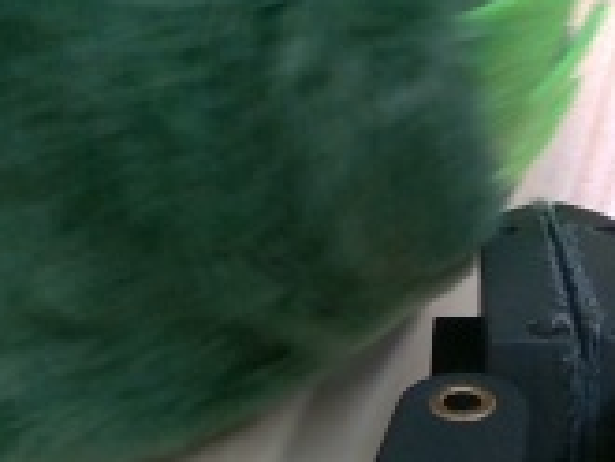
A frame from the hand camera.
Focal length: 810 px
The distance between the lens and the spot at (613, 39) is one hundred sixty-three millimetres.
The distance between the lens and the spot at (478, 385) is seventy-one millimetres.
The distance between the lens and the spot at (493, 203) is ninety millimetres.
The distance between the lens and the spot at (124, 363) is ninety-three millimetres.
